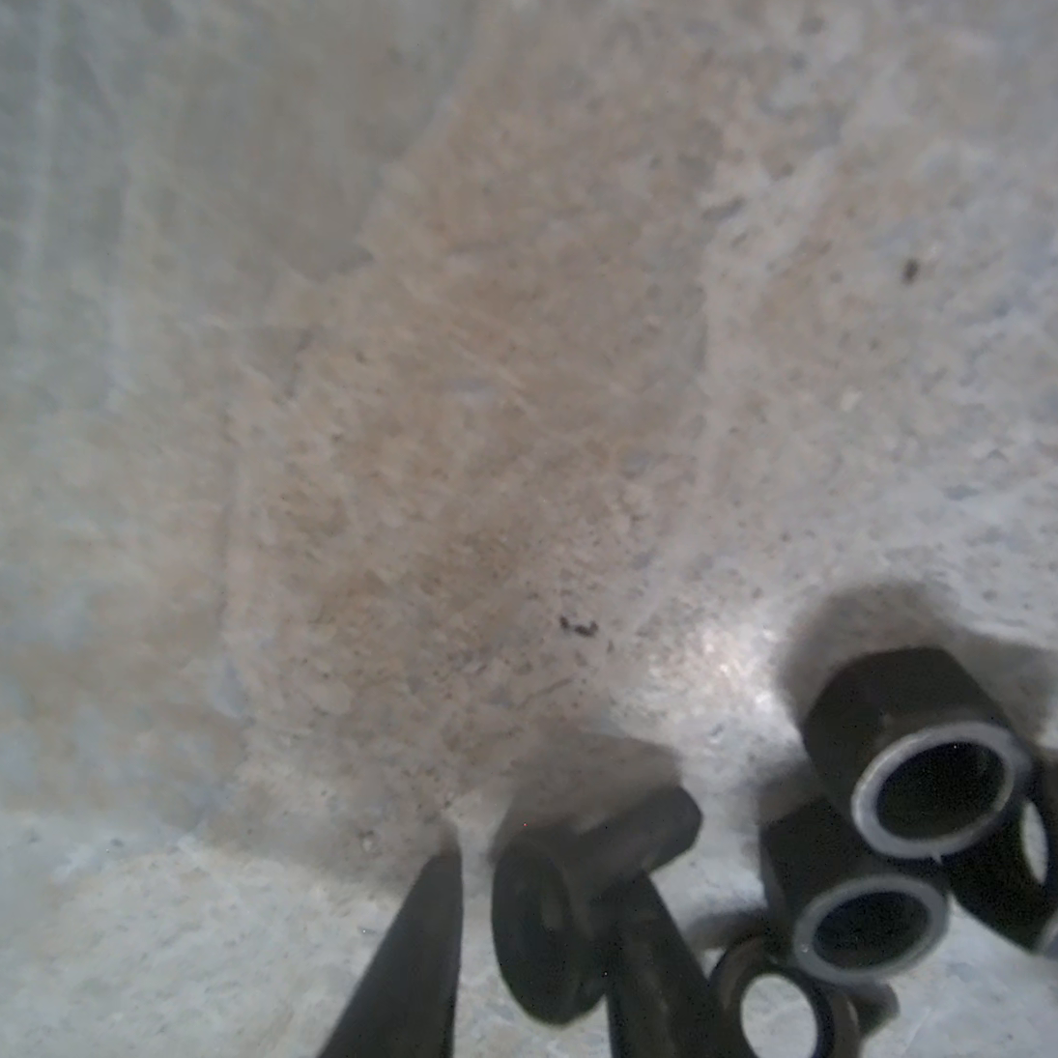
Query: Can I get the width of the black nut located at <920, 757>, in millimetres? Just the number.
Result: 20
